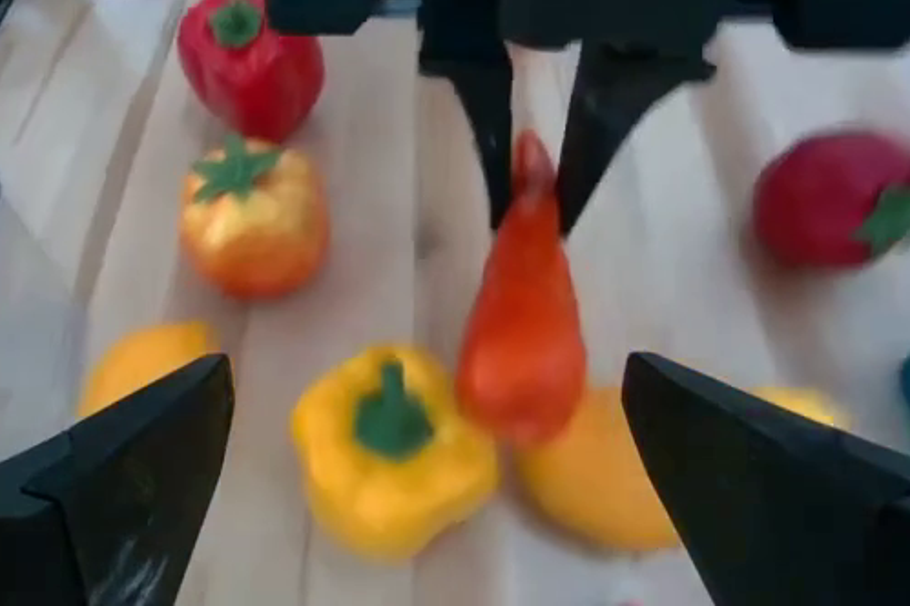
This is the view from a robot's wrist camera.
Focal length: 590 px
- Scanning the photo from its left edge to its right, does the centre come before or after the red tomato at (x=847, y=201)?
A. after
B. before
- B. before
- If the image were mirrored left-to-right, which side would the red tomato at (x=847, y=201) be on relative to the carrot, right or left?
A. left
B. right
- A. left
